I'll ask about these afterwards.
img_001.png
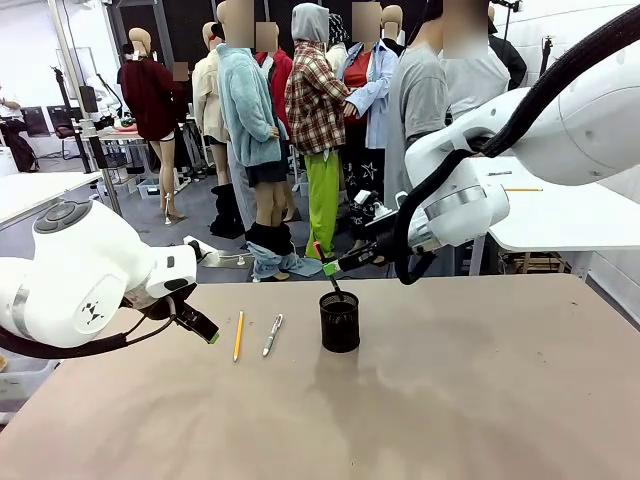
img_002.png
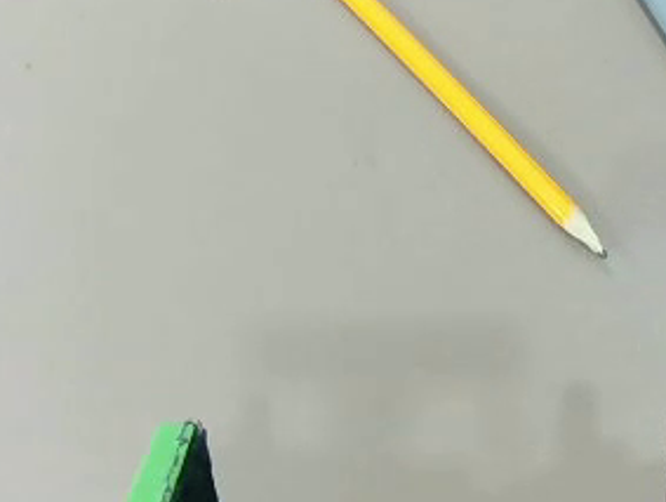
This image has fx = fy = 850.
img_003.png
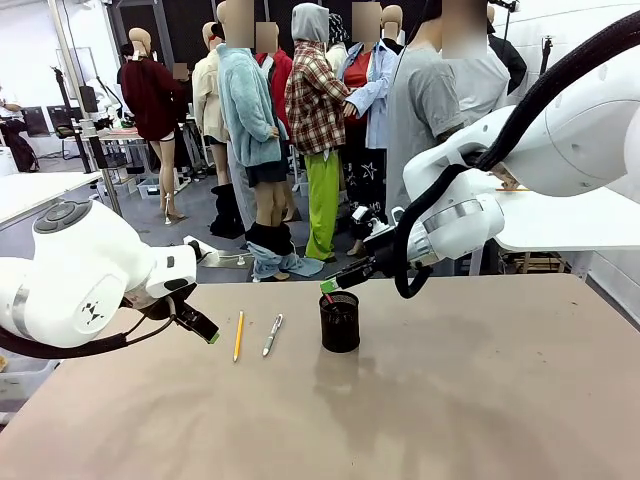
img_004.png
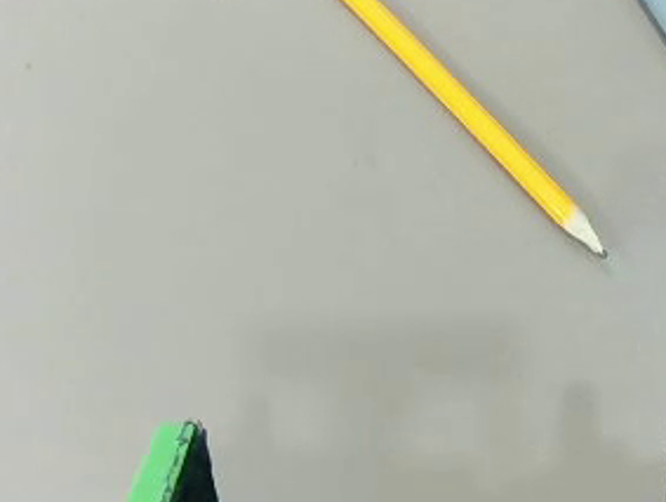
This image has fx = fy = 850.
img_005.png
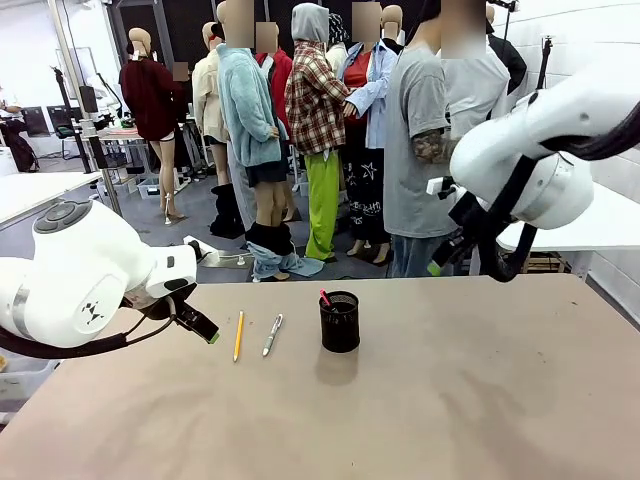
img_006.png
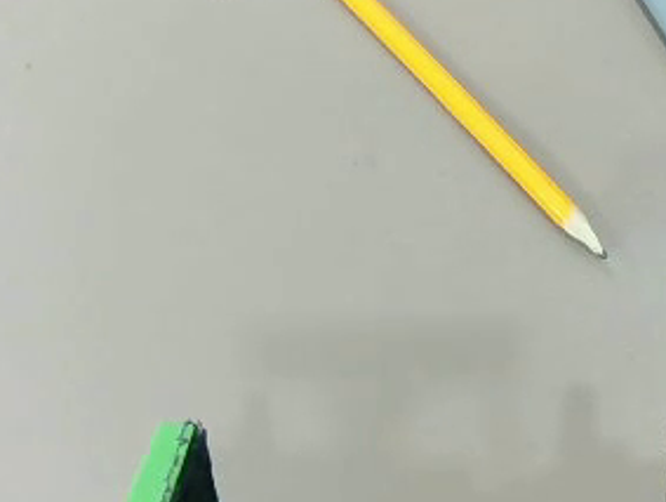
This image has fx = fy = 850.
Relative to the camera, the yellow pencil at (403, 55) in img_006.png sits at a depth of 0.251 m.
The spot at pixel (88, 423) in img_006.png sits 0.272 m from the camera.
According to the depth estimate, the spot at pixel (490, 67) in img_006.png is 0.248 m from the camera.
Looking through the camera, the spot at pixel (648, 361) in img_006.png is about 0.231 m away.
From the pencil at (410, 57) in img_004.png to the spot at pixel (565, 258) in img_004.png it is 0.075 m.
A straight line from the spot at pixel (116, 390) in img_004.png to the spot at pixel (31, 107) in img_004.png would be 0.102 m long.
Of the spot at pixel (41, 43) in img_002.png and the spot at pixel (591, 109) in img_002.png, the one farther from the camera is the spot at pixel (41, 43) in img_002.png.
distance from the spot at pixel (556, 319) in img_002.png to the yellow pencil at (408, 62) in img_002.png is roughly 0.088 m
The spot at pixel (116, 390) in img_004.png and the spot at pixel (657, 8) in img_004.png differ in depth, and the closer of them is the spot at pixel (657, 8) in img_004.png.
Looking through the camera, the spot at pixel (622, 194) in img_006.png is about 0.236 m away.
